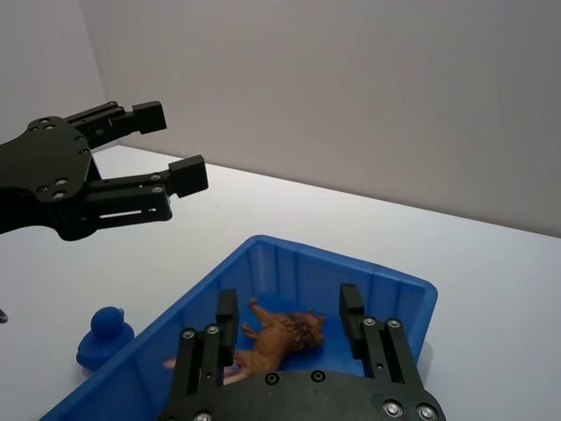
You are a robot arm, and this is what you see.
Question: Is the camera more than 68 cm away from the bench at x=491, y=264?
[A] Yes
[B] No
Answer: B

Question: Need the closer of point x=441, y=386 and point x=421, y=341 to the camera.
[A] point x=441, y=386
[B] point x=421, y=341
Answer: B

Question: how far between the bench at x=491, y=264 and point x=458, y=274
[A] 2.6 cm
[B] 1.6 cm
[C] 0.9 cm
[D] 4.4 cm
Answer: D

